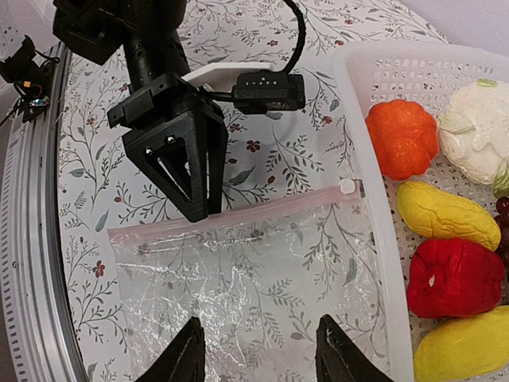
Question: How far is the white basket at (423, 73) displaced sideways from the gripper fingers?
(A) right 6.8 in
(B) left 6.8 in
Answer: (A) right 6.8 in

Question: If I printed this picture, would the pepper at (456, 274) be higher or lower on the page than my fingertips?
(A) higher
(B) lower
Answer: (A) higher

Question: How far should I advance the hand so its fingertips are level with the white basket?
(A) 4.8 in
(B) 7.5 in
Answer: (B) 7.5 in

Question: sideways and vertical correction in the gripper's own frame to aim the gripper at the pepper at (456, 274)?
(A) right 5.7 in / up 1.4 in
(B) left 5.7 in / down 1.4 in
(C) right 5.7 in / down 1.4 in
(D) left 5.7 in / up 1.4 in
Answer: (C) right 5.7 in / down 1.4 in

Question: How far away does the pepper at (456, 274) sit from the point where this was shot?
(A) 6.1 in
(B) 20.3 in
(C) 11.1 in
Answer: (A) 6.1 in

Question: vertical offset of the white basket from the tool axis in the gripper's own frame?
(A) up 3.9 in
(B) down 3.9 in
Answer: (A) up 3.9 in

